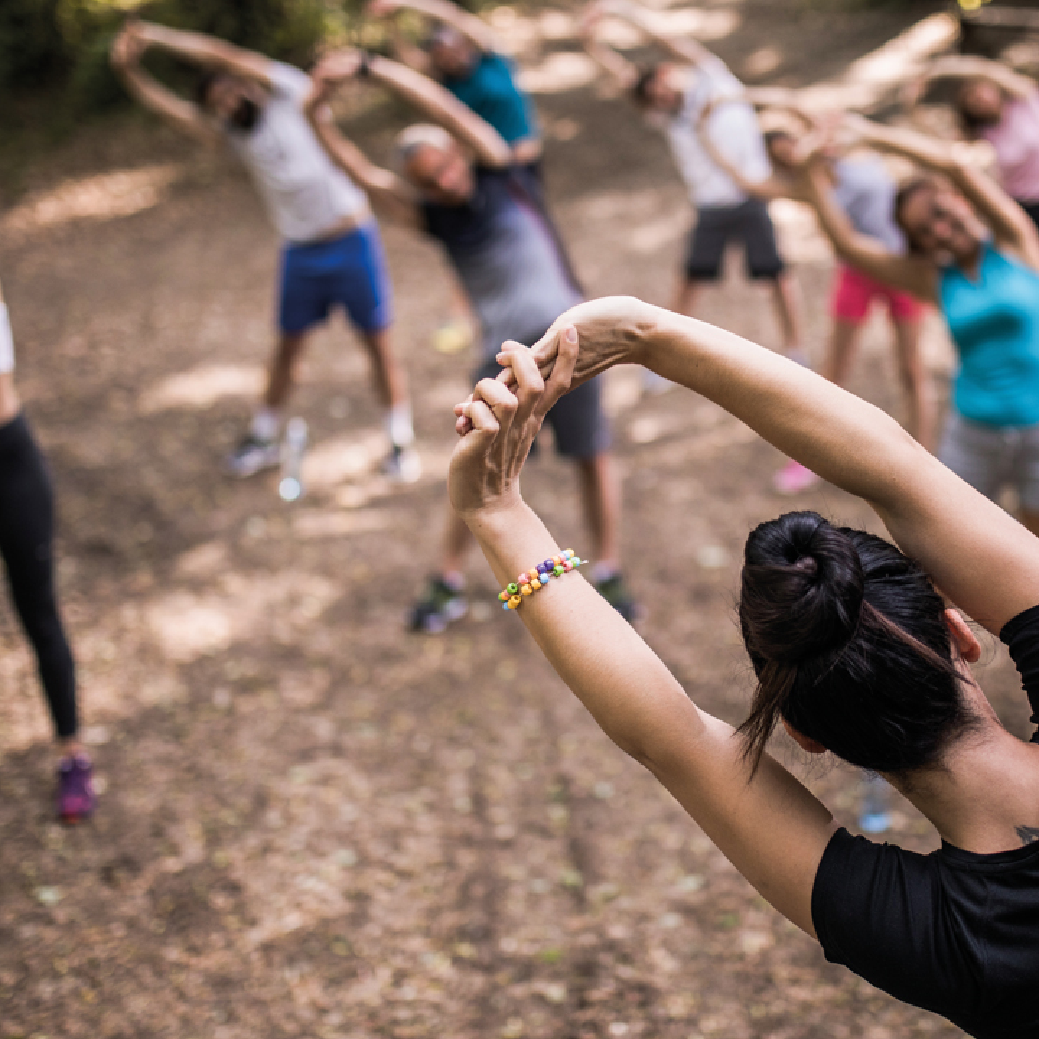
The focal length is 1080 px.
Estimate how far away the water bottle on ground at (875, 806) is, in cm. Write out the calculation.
Endpoints: (871, 771), (871, 833)
Physical size ≈ 25.0 cm
Apparent size = 833 - 771 = 62 px
Depth = focal length × physical size / apparent size = 1080 × 25.0 / 62 = 435.5 cm
